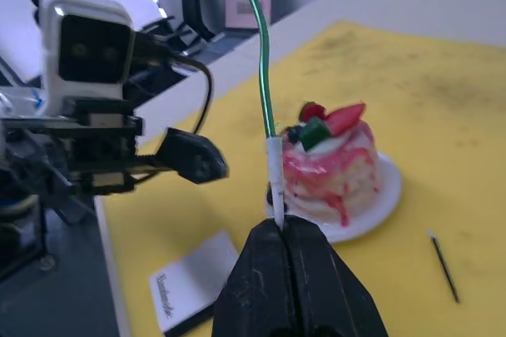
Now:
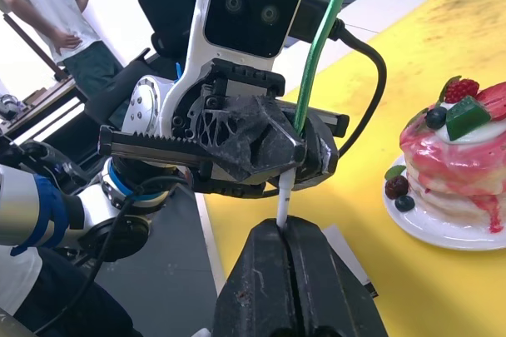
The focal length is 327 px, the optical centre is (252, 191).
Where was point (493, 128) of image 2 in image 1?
[333, 142]
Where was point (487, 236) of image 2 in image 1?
[340, 230]
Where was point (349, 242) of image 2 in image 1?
[236, 246]
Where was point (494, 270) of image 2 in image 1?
[345, 257]
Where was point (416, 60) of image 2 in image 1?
[298, 89]
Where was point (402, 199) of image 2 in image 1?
hidden
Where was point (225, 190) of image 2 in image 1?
[102, 194]
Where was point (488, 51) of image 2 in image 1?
[349, 85]
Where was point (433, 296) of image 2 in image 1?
hidden
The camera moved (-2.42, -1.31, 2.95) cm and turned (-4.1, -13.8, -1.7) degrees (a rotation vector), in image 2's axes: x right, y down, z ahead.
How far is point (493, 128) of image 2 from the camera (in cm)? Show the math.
Match in image 1: (333, 142)
Lens distortion: too large to triangulate
Depth ~ 18.9 cm
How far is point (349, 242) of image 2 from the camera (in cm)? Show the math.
Match in image 1: (236, 246)
Lens distortion: small
Without the rotation = (236, 246) rotated by (4.1, 13.8, 1.7) degrees = (314, 223)
Parallax in x = 314 - 349 = -35 px
Pixels from centre = 314 - 252 = 62 px
Depth = (focal length * move right - pixels from centre * move ahead) / parallax = (327 * (-2.42) - 62 * 2.95) / (-35) = (-791.34 - 182.9) / (-35) = -974.24 / (-35) = 27.8 cm
